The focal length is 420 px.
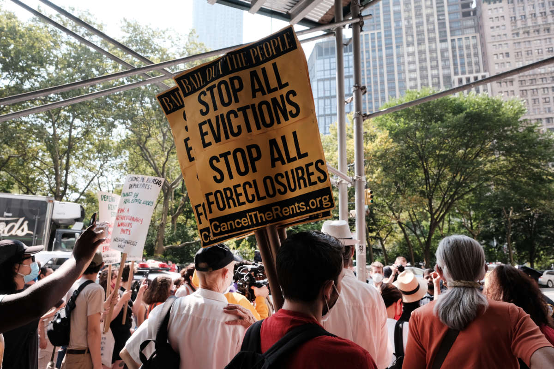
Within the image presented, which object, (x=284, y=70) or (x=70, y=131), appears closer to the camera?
(x=284, y=70)

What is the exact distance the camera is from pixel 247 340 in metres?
1.77

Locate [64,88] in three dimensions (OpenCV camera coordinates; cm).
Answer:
(-237, -107, 470)

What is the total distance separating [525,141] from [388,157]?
8626 millimetres

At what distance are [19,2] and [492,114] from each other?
96.5ft

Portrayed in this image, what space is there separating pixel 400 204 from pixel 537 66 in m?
24.3

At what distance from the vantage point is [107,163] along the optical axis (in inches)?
1125

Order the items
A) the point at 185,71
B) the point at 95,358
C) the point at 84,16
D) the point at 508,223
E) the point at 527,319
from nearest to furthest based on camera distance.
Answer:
the point at 527,319 < the point at 185,71 < the point at 95,358 < the point at 84,16 < the point at 508,223

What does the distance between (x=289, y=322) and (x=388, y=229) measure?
37428mm

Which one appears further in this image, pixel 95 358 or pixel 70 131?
pixel 70 131

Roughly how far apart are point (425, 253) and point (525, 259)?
1820cm

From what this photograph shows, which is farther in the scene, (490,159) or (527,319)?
(490,159)

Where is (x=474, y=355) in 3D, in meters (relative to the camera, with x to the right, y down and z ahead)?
(1.01, 0.88, 2.16)

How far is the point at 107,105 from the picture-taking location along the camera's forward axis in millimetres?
26625

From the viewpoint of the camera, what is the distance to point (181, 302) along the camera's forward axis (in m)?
2.82

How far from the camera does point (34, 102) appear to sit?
25.3 metres

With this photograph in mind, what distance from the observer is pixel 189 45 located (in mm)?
27672

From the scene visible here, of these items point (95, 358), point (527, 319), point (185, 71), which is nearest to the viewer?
point (527, 319)

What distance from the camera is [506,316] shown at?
86.7 inches

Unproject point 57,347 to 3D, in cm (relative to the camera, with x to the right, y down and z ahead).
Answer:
(-441, 327, 845)

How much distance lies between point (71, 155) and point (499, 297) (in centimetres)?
2882

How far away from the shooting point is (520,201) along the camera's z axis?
28891mm

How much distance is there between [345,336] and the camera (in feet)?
10.1
